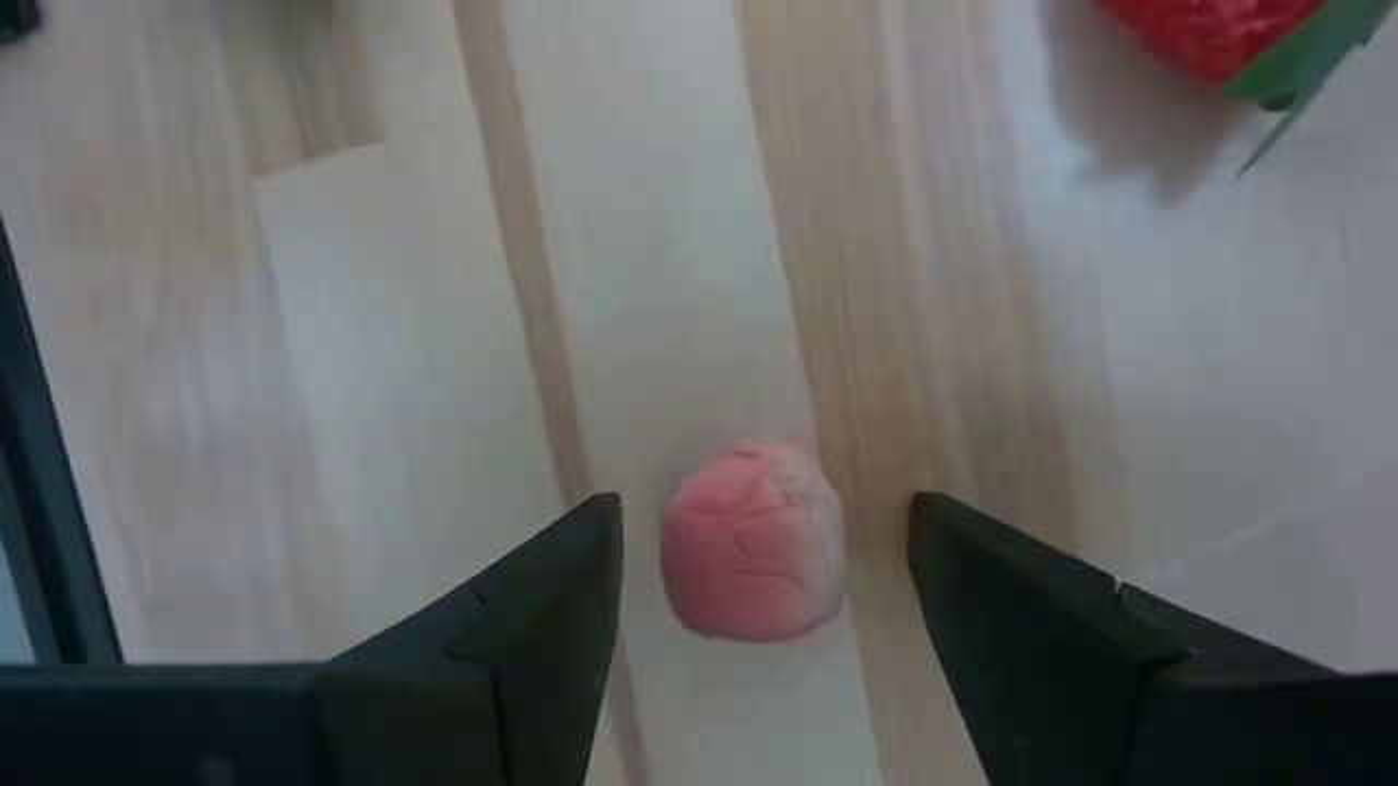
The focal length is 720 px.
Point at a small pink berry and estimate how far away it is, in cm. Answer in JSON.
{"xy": [752, 542], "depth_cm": 9.7}
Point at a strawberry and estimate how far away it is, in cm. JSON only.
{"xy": [1213, 40], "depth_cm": 8.1}
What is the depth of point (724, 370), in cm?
11.1
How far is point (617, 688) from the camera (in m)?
0.12
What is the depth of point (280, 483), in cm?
12.6
